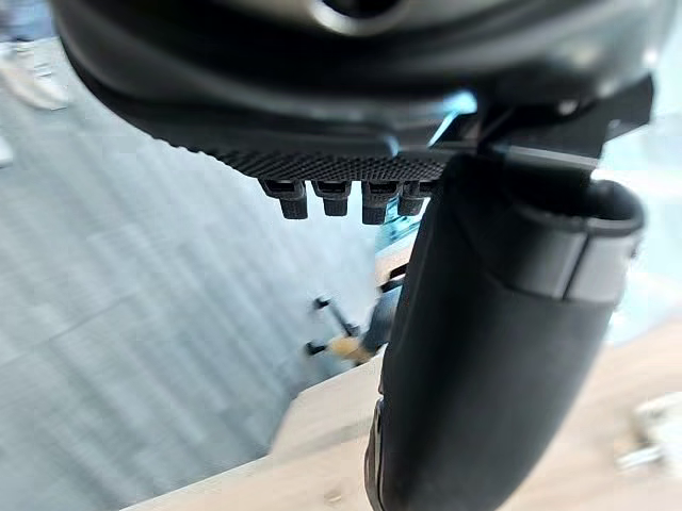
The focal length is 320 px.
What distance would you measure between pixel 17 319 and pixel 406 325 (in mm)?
848

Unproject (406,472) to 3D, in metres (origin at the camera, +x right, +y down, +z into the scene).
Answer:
(0.011, 0.043, 0.068)

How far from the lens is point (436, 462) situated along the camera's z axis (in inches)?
2.49

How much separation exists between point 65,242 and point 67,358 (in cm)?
27.8

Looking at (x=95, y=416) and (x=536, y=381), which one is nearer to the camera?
(x=536, y=381)

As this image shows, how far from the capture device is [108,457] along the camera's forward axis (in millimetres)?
626

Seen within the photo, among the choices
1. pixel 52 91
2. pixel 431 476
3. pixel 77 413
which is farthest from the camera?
pixel 52 91

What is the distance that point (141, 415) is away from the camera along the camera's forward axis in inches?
27.99

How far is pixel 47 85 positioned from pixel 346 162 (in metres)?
1.205

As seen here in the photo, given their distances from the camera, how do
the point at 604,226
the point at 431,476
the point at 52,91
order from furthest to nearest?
the point at 52,91 → the point at 431,476 → the point at 604,226

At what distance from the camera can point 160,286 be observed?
90.3 cm

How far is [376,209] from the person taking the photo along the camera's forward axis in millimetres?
134

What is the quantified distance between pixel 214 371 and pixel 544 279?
1.028 metres

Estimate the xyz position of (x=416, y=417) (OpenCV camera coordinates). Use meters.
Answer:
(0.012, 0.029, 0.064)

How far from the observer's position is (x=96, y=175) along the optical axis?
89.8cm

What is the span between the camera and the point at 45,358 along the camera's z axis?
0.611 m

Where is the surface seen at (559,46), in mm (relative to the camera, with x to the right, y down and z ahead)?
(25, -27, 39)

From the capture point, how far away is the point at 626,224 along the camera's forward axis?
4.4cm

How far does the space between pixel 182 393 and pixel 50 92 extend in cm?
87.0

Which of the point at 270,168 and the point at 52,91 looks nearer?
the point at 270,168

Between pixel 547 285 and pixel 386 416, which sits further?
pixel 386 416

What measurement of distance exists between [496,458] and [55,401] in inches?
32.49

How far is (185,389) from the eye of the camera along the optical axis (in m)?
0.829
